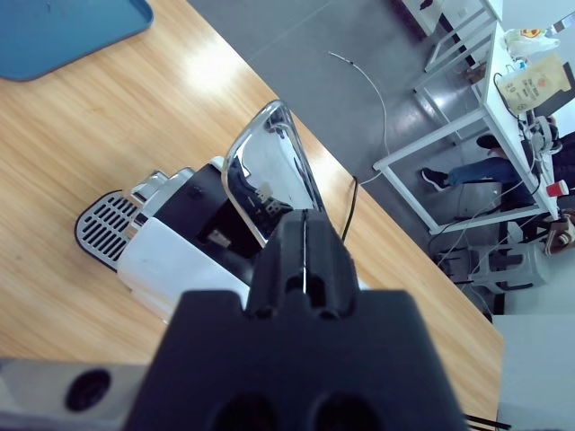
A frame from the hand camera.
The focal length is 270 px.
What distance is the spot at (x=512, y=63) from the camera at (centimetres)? 178.8 cm.
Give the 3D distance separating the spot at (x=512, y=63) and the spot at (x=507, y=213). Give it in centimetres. 107.1 cm.
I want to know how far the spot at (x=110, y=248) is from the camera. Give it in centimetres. 28.6 cm.
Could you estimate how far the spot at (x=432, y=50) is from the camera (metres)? 3.032 m.
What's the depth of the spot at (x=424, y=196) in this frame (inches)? 86.1 in.
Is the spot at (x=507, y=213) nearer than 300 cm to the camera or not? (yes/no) Yes.
